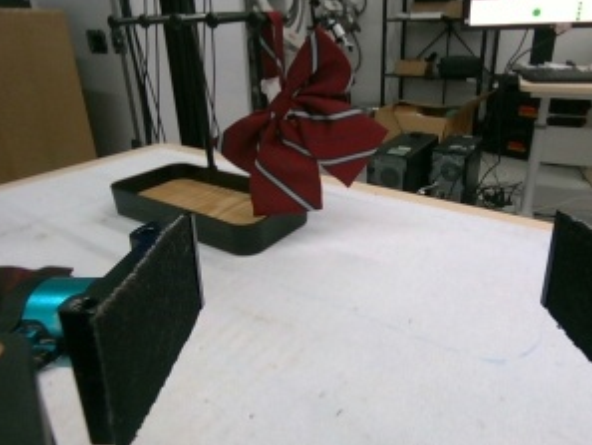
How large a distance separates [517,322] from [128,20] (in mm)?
435

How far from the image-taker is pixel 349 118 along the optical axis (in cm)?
35.6

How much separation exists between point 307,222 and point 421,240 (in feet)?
0.37

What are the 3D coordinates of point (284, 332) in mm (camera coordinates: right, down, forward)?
(-7, 71, 282)

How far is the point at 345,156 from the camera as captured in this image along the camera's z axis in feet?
1.21

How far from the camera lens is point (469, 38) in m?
2.86

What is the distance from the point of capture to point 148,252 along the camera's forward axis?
0.08 m

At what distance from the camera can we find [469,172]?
1.72 m

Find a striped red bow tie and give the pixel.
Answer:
[303,130]

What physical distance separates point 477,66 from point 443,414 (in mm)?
2835

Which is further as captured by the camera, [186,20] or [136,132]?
[136,132]

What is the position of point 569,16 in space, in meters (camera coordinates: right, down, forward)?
(0.923, -0.695, 1.384)

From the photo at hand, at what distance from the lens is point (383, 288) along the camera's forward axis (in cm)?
32.1

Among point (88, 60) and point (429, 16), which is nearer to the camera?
point (88, 60)

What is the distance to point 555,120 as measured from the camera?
7.476ft

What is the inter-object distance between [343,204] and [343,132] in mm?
124

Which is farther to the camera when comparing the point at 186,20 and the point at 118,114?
the point at 118,114

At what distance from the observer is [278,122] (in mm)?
354

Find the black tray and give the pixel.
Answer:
[204,228]
